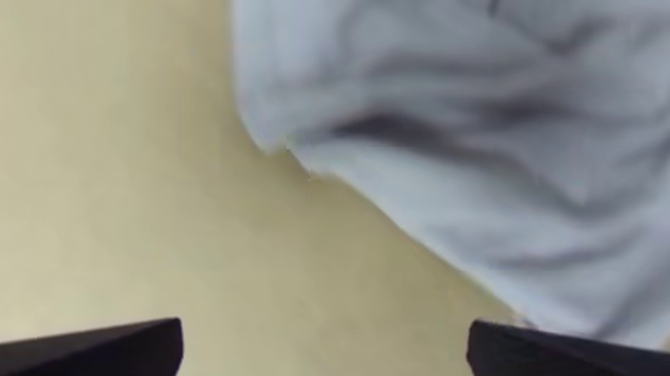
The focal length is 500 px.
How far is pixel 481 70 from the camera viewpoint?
0.209 meters

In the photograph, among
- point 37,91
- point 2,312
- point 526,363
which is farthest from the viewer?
point 37,91

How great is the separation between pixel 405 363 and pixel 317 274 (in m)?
0.051

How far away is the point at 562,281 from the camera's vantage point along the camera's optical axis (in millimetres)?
197

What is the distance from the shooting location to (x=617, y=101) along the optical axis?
208 mm

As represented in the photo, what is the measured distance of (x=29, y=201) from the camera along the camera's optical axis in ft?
0.636

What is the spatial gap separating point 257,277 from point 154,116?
0.084m

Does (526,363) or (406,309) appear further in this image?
(406,309)

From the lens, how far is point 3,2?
0.711 ft

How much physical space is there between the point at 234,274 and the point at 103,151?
81mm

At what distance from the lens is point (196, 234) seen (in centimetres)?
19.4

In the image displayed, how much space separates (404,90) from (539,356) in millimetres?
150

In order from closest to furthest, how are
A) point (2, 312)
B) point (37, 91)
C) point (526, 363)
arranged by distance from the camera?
point (526, 363) → point (2, 312) → point (37, 91)

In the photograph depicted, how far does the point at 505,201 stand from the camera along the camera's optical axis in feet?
0.667

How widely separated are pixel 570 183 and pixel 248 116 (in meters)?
0.146

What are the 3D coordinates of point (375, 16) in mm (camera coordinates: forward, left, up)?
(215, -19, 78)

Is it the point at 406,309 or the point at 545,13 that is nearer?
the point at 406,309

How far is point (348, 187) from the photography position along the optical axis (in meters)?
0.202

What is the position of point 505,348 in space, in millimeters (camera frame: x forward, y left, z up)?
(91, -34, -32)

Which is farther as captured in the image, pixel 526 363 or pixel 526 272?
pixel 526 272

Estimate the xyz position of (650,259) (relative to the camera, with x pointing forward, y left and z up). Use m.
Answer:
(0.201, -0.152, -0.033)

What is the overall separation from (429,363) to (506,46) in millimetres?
144

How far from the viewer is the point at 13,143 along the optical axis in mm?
200
